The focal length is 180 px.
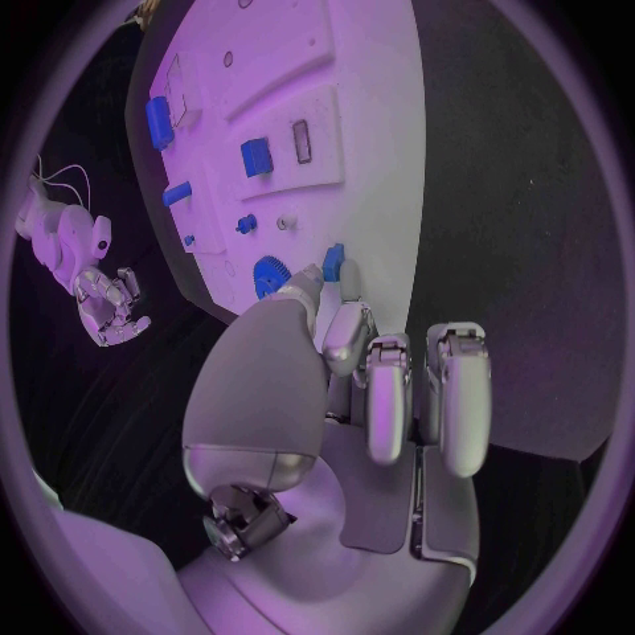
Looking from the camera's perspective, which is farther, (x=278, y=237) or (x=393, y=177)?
(x=278, y=237)

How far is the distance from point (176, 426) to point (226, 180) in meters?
0.733

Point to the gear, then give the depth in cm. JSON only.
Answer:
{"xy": [270, 277], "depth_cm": 18.5}

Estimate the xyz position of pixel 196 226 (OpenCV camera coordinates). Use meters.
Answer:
(-0.183, -0.109, 0.215)

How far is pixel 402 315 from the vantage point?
142mm

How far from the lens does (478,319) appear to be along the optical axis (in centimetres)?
10.8

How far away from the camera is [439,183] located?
0.081 metres

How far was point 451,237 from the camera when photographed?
9.4 centimetres

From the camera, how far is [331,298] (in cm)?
17.4

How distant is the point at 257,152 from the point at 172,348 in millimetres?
1026

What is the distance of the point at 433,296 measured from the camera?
0.396ft

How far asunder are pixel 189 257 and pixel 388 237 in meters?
0.394

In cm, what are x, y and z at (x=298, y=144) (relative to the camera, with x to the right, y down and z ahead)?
(-1.6, -9.6, 10.2)

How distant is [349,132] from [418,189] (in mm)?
51

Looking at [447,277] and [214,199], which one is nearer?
[447,277]

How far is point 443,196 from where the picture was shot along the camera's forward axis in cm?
8.4

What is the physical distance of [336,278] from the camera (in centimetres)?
13.6
